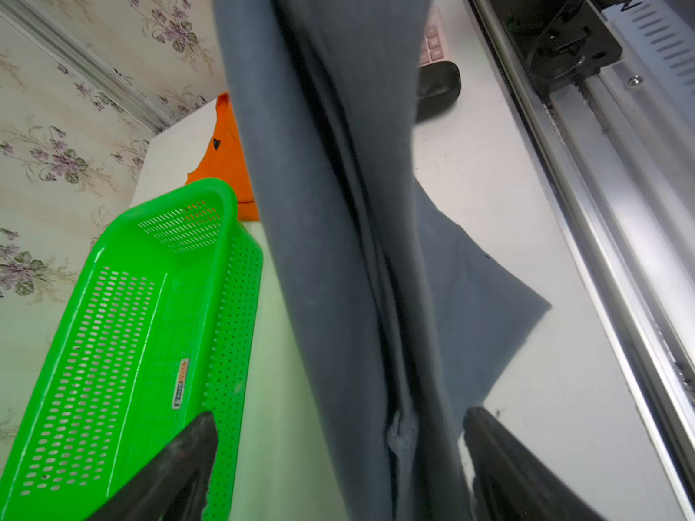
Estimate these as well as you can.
How far away does point <240, 486> sit from the point where this was shot? Approx. 28.9 cm.
From where this photo was taken, how far away is point <556, 122>? Approx. 29.0 cm.
How far away from the viewer does point <613, 243> sit? Approx. 23.4 cm.
please estimate depth for point <648, 379> Approx. 19.8 cm.
How far into the scene is point <642, 60>, counting from the camera? Approx. 26.7 cm.
